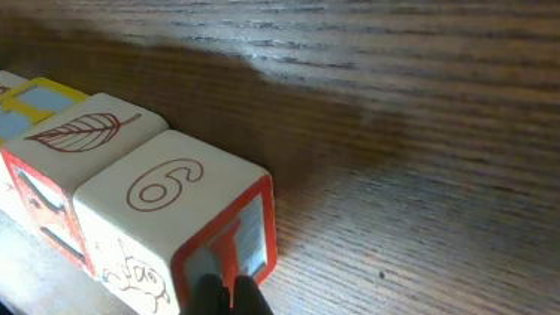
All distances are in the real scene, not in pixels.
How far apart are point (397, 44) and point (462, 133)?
0.63 inches

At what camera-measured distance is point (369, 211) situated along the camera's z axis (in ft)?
0.306

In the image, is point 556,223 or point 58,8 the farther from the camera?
point 58,8

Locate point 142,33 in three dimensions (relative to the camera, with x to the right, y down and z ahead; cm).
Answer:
(-3.1, -2.8, 10.5)

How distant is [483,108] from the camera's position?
69mm

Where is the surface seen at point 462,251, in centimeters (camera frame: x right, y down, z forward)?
(3.0, 1.5, 8.5)

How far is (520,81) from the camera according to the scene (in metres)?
0.065

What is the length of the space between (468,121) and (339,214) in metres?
0.034

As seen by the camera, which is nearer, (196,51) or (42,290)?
(196,51)

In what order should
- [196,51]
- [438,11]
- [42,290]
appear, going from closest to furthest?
1. [438,11]
2. [196,51]
3. [42,290]

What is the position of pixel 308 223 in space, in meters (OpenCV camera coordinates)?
(0.006, 0.014, 0.106)

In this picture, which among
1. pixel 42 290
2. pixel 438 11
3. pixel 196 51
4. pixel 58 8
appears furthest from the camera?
pixel 42 290

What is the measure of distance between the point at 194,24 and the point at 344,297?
0.068 meters

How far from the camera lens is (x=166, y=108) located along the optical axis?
115mm

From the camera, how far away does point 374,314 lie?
10.9 cm

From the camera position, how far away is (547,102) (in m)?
0.064

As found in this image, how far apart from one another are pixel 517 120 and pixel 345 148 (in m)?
0.029

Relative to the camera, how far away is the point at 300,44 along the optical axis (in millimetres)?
82

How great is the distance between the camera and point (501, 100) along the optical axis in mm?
67

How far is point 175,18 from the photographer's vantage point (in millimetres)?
96

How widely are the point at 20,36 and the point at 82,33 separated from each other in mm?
39

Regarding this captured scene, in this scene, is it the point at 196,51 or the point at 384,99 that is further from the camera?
the point at 196,51

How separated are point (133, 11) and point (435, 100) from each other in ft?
0.220
